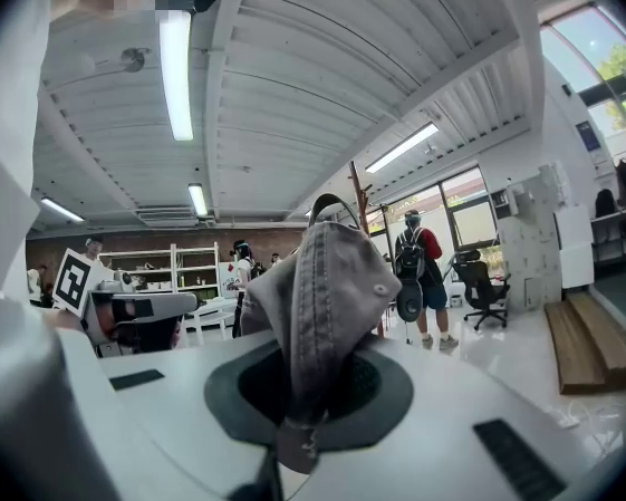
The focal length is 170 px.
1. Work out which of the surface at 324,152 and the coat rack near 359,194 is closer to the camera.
Depth-wise, of the surface at 324,152 and the coat rack near 359,194, the nearer is the coat rack near 359,194.
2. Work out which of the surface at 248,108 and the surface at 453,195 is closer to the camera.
Depth-wise, of the surface at 248,108 and the surface at 453,195, the nearer is the surface at 248,108.
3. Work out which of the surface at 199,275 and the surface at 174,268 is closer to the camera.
Depth-wise, of the surface at 199,275 and the surface at 174,268, the nearer is the surface at 174,268.
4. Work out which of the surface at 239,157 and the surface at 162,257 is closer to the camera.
Depth-wise, of the surface at 239,157 and the surface at 162,257, the nearer is the surface at 239,157.
